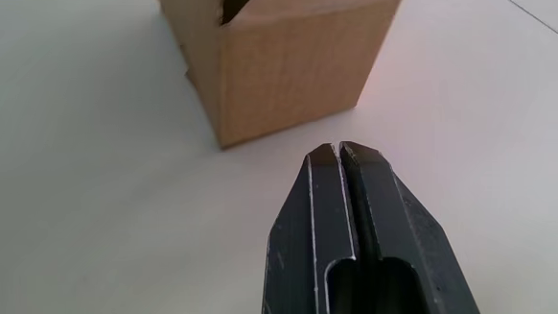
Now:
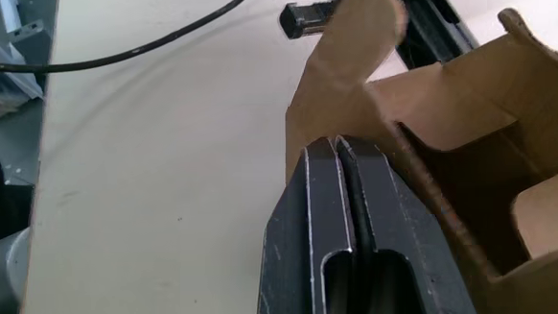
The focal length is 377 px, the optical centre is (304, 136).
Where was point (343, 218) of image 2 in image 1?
on the gripper
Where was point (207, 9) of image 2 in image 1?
out of view
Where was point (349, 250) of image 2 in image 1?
on the gripper
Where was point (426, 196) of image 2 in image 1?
on the gripper
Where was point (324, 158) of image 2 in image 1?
on the gripper
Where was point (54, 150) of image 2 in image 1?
out of view
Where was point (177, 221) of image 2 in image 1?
out of view
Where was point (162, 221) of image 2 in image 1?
out of view
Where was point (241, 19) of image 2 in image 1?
out of view
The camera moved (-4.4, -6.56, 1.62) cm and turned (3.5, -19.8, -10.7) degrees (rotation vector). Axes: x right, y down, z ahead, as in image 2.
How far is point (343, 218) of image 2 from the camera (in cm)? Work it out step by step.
Same point in image 1: it moves with the camera, so can't triangulate
Estimated depth ≈ 6.4 cm
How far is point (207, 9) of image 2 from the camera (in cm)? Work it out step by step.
Same point in image 1: out of view, so can't triangulate
Estimated depth ≈ 28.3 cm
